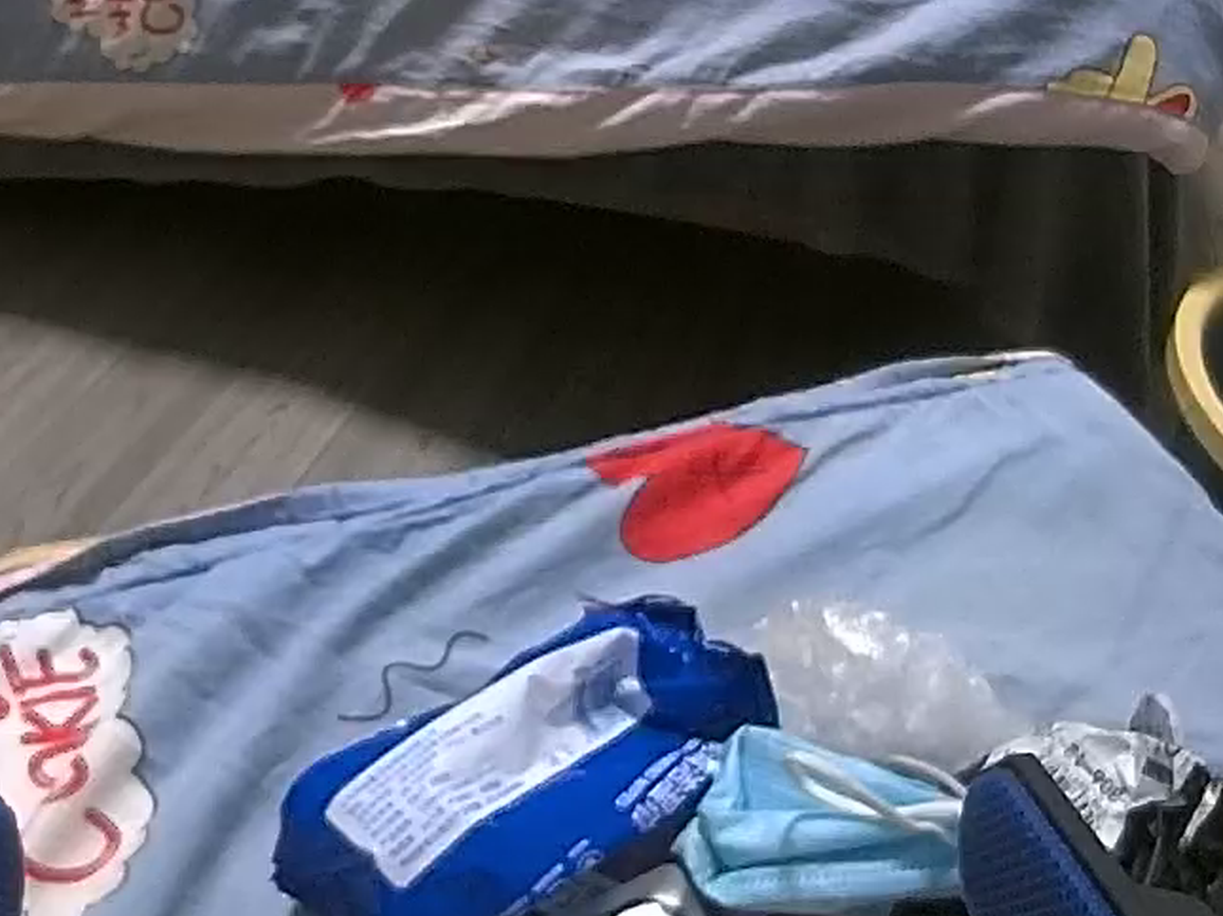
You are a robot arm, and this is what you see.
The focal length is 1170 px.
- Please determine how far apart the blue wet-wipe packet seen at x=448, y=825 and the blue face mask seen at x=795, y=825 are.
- About 0.091 meters
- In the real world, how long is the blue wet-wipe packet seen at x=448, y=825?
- About 0.146 meters
